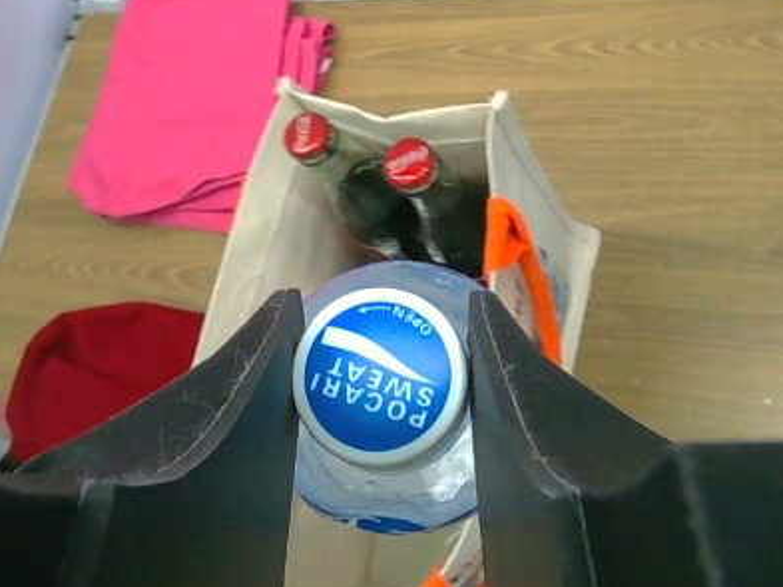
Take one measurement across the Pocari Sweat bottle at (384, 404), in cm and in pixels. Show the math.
True size ≈ 5.1 cm
Edges: (382, 532), (387, 261)
Apparent size = √((387 - 382)² + (532 - 261)²) = 271 px
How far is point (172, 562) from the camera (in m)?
0.067
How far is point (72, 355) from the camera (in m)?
0.753
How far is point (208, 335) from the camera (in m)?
0.448
